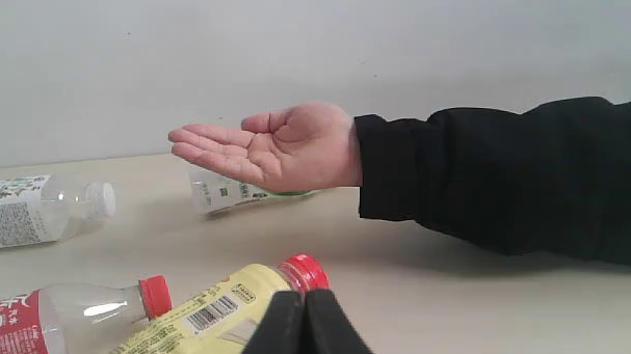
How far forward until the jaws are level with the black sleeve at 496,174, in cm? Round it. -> Roughly 23 cm.
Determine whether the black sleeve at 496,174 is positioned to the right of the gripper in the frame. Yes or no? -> Yes.
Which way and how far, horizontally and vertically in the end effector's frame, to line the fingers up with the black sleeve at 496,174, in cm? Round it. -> Right by 14 cm and down by 4 cm.
